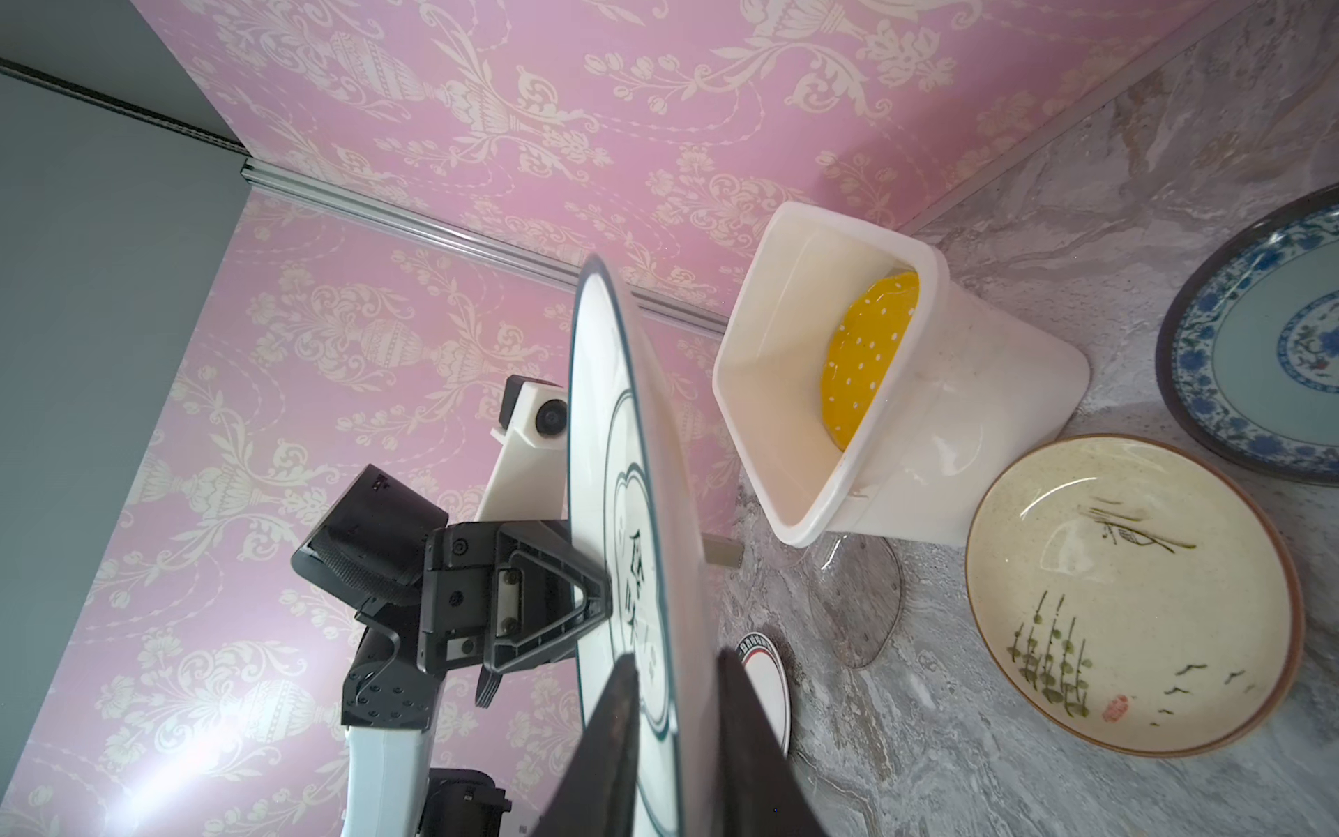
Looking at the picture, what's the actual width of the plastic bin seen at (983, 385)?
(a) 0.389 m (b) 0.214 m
b
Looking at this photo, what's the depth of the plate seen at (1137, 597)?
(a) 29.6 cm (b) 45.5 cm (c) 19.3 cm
a
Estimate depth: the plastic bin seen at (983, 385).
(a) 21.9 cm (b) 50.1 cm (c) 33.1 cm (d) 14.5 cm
c
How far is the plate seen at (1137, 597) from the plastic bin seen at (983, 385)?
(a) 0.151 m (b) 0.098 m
a
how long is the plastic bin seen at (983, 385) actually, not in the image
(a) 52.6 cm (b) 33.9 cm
b
